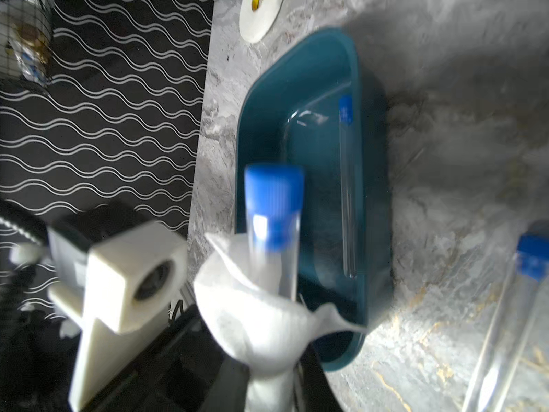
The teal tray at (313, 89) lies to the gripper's right.
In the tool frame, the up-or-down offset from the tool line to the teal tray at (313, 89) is 0.08m up.
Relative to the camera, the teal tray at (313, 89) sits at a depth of 0.25m.
